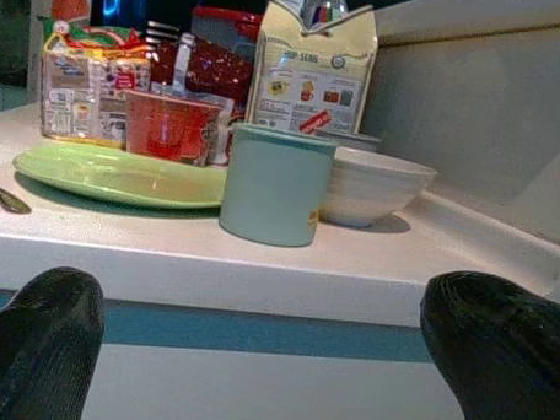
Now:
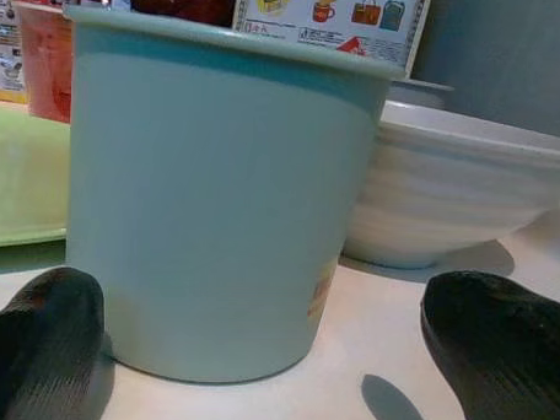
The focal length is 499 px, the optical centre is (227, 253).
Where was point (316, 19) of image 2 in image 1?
[302, 99]
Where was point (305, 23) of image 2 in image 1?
[296, 101]
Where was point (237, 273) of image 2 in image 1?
[296, 205]
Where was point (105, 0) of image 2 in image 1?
[164, 83]
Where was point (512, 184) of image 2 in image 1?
[392, 184]
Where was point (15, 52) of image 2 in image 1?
[111, 115]
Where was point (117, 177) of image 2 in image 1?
[261, 176]
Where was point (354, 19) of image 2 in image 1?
[324, 99]
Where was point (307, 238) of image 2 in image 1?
[317, 196]
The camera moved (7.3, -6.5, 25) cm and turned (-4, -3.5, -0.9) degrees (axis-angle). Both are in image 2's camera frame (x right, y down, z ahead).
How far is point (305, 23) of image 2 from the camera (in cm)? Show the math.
Same point in image 1: (296, 101)
Lens distortion: small
Without the rotation = (296, 101) rotated by (4, 3.5, 0.9) degrees = (332, 62)
Shift in y = 62 - 23 = 39 px
Pixels from centre = 62 - 253 = -191 px
Depth = (focal length * move down - pixels from centre * move ahead) / shift = (499 * (-6.5) - (-191) * 25) / 39 = (-3243.5 - (-4775)) / 39 = 1531.5 / 39 = 39.3 cm
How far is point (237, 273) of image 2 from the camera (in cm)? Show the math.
Same point in image 1: (296, 205)
Lens distortion: small
Without the rotation = (296, 205) rotated by (4, 3.5, 0.9) degrees = (329, 170)
Shift in y = 170 - 273 = -103 px
Pixels from centre = 170 - 253 = -83 px
Depth = (focal length * move down - pixels from centre * move ahead) / shift = (499 * (-6.5) - (-83) * 25) / (-103) = (-3243.5 - (-2075)) / (-103) = -1168.5 / (-103) = 11.3 cm
